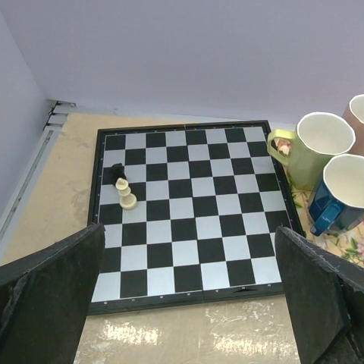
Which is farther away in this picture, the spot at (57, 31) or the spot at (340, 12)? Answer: the spot at (57, 31)
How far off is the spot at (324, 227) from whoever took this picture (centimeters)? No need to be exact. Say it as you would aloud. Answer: thirty-five centimetres
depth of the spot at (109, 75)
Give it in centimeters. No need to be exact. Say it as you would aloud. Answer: fifty-seven centimetres
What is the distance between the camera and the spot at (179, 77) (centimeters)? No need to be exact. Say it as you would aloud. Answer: fifty-five centimetres
